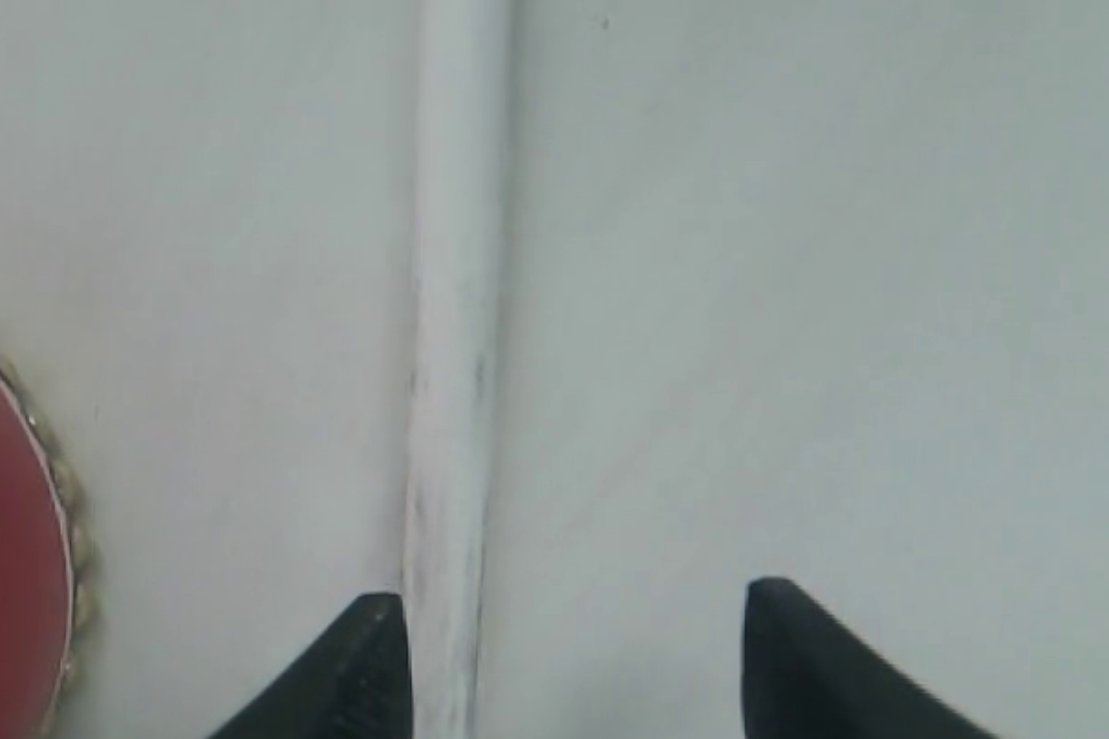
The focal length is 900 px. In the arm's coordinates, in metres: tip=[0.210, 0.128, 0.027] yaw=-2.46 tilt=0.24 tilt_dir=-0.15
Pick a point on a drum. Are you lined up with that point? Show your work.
Drum: pixel (32, 544)
Where the gripper would land: (600, 559)
Error right in the image ≈ -0.092 m
Error up in the image ≈ 0.004 m
Image right, in the arm's axes = (cos(yaw), sin(yaw)) = (cos(-2.46), sin(-2.46)) = (-0.777, -0.630)
Image up, in the arm's axes = (-sin(yaw), cos(yaw)) = (0.630, -0.777)
Move = error right * image right + error up * image up = -0.092 * (-0.777, -0.630) + 0.004 * (0.630, -0.777) = (0.074, 0.055) m
New position = tip + move = (0.210, 0.128) + (0.074, 0.055) = (0.284, 0.183) m
Length of the move = sqrt(0.074^2 + 0.055^2) = 0.092 m
Lined up (within 0.02 m)? 0.092 >= 0.02, so no
